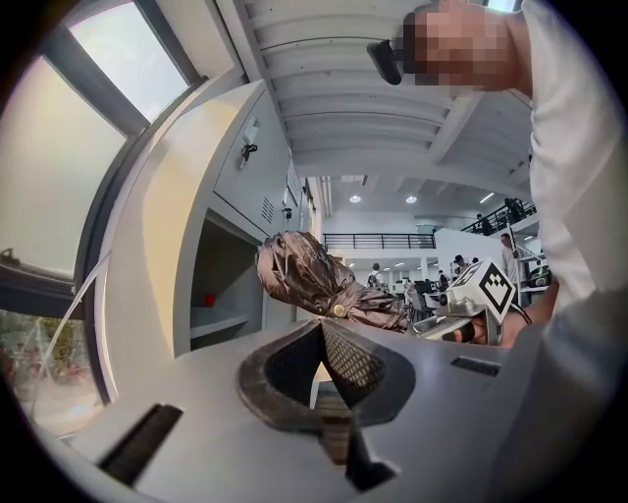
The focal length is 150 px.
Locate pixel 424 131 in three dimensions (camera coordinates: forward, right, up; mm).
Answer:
(1244, 1299, 1406)

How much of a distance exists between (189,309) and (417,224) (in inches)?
271.63

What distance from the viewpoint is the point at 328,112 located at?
4.119ft

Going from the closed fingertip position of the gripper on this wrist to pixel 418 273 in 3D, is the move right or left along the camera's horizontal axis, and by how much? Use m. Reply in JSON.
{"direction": "right", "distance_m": 4.250}

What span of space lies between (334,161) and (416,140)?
3.651 feet

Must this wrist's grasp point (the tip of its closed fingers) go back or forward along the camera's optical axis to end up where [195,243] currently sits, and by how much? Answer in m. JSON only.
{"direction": "forward", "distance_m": 0.083}

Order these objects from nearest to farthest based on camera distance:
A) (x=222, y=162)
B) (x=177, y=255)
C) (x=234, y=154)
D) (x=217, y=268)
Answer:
(x=177, y=255)
(x=222, y=162)
(x=234, y=154)
(x=217, y=268)

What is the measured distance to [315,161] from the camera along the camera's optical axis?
1774mm

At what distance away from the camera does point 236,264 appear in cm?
47.3

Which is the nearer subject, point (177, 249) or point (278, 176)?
point (177, 249)

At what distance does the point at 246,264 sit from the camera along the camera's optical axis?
469mm

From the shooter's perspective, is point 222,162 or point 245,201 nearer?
point 222,162

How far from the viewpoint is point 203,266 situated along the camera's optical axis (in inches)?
19.25

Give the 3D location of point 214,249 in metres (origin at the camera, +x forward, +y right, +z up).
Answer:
(0.501, -0.383, 0.000)

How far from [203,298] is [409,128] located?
2332 millimetres

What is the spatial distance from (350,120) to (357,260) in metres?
4.964

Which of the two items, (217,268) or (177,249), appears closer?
(177,249)

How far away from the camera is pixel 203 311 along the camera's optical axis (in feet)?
1.164

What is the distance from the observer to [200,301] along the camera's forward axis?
428 mm

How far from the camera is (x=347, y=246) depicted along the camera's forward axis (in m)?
5.800

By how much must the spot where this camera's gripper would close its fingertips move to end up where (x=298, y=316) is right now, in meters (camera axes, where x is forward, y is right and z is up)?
(0.318, -0.058, -0.154)

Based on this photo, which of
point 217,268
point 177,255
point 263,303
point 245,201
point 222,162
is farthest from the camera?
point 217,268

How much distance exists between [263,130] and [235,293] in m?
0.532

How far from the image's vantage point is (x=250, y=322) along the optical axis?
41.5 cm

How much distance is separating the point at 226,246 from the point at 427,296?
3.173 m

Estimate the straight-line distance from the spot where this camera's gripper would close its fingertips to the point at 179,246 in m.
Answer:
0.216

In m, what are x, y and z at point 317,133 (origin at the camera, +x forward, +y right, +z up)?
(1.532, 0.026, 1.407)
